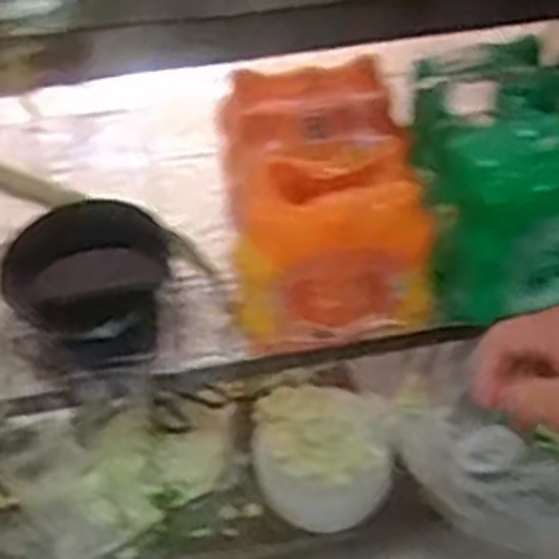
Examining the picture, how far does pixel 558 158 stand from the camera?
906mm

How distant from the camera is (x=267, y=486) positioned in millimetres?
1261

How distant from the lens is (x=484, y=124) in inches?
36.58

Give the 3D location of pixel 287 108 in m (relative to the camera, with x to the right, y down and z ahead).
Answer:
(0.008, -0.164, 0.990)

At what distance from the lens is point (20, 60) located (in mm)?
719

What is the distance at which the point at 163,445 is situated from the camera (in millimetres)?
1239

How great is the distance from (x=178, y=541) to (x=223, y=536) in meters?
0.053

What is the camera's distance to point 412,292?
96.9 centimetres

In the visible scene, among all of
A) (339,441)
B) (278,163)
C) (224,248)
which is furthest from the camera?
(339,441)

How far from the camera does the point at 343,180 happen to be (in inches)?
36.35

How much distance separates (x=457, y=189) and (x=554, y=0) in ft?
0.764

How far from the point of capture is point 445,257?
3.165ft

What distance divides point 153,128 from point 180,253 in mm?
250

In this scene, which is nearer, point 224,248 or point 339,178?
point 339,178

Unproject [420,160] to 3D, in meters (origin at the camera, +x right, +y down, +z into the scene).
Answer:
(0.136, -0.115, 0.992)

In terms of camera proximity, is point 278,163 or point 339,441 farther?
point 339,441

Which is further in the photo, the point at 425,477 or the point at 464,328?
the point at 425,477

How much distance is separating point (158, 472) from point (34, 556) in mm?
192

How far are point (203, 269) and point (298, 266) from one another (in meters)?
0.177

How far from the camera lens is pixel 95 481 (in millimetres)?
1244

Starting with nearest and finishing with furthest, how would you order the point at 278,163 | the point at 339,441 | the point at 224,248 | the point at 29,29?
the point at 29,29
the point at 278,163
the point at 224,248
the point at 339,441

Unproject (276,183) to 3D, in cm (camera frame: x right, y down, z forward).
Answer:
(-0.2, -8.5, 92.4)

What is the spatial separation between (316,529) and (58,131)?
556mm
